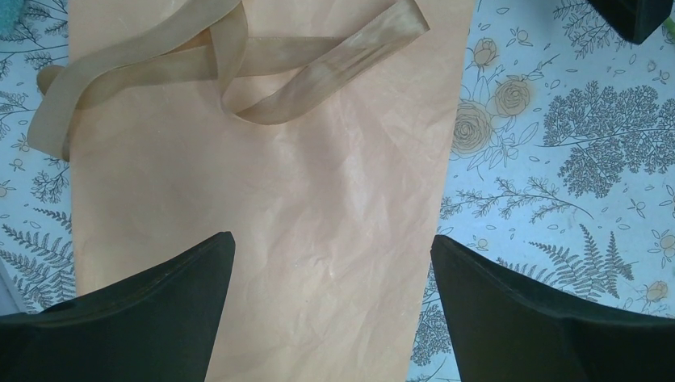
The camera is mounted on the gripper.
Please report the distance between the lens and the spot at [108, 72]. 24.6 cm
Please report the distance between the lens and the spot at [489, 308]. 9.3 cm
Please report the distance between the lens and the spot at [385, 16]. 22.7 cm
